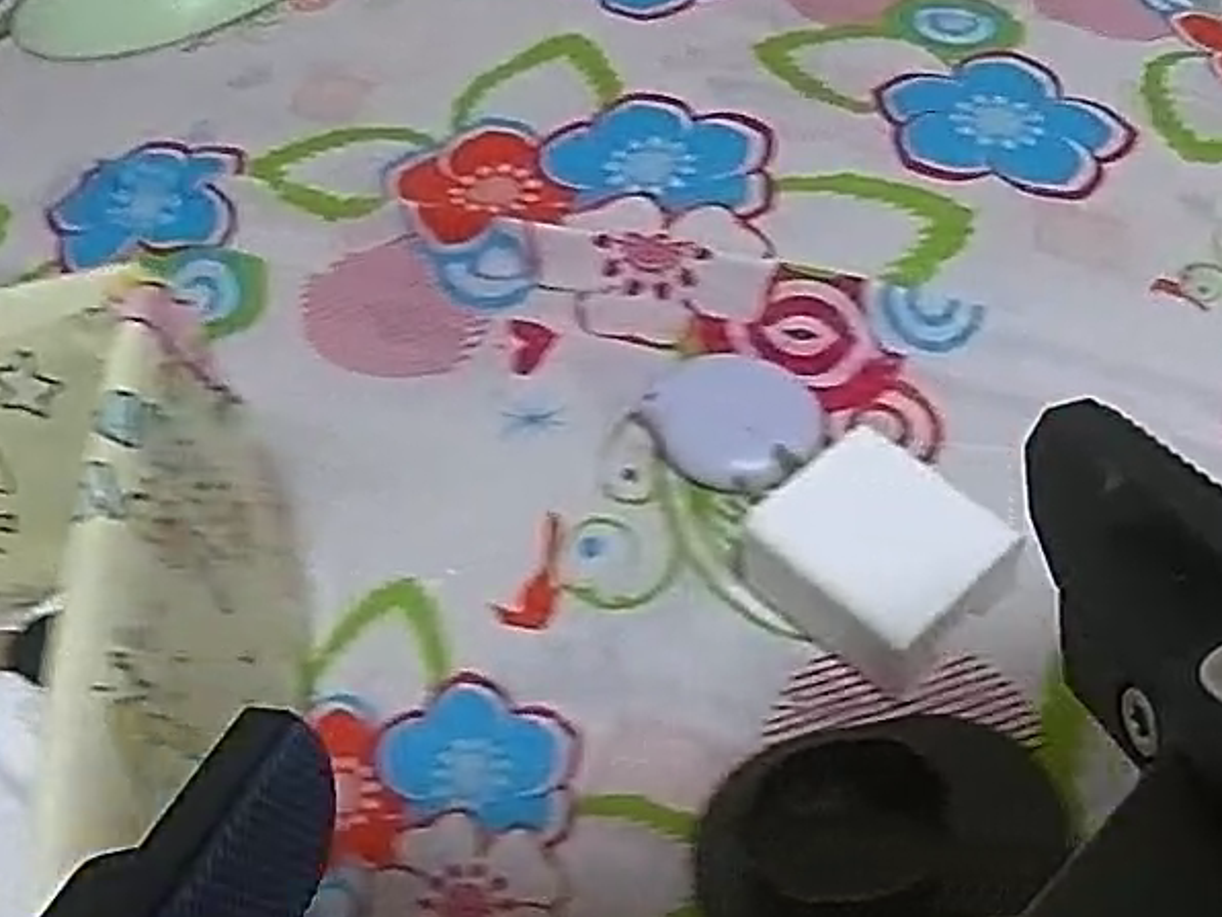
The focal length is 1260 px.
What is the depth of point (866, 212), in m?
0.368
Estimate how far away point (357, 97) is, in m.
0.423
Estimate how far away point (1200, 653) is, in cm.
7.8
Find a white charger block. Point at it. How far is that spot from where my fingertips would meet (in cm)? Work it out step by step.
Where the fingertips would meet: at (789, 705), depth ≈ 13.1 cm
White charger block: at (864, 550), depth ≈ 25.3 cm
Ahead = object depth - fingertip depth = 25.3 - 13.1 = 12.2 cm
Right of the fingertips ≈ 1.5 cm
Down from the fingertips ≈ 0.0 cm
Total distance = √(ahead² + right² + down²) = √(12.2² + 1.5² + 0.0²) = 12.3 cm
